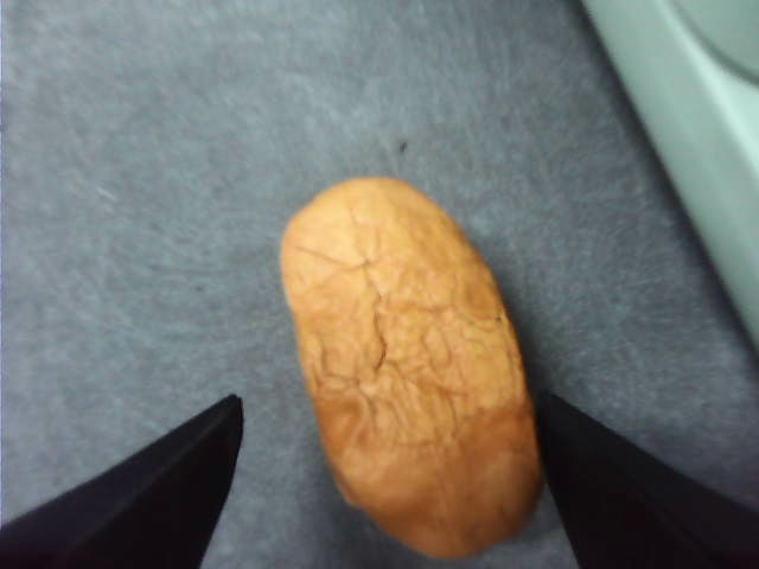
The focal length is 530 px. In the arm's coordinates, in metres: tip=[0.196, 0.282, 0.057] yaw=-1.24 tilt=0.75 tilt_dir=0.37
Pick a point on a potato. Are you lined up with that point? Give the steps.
Potato: at (409, 352)
Spot straight below the gripper: (393, 411)
Offset right in the image ≈ 0.004 m
Offset up in the image ≈ 0.011 m
Image right, in the arm's axes = (cos(yaw), sin(yaw)) = (cos(-1.24), sin(-1.24)) = (0.325, -0.946)
Image up, in the arm's axes = (-sin(yaw), cos(yaw)) = (0.946, 0.325)
Move = offset right · image right + offset up · image up = 0.004 · (0.325, -0.946) + 0.011 · (0.946, 0.325) = (0.012, 0.000) m
New position = tip + move = (0.196, 0.282) + (0.012, 0.000) = (0.208, 0.282) m
Distance to move = √(0.012² + 0.000²) = 0.012 m
Lined up (within 0.02 m)? 0.012 < 0.02, so yes
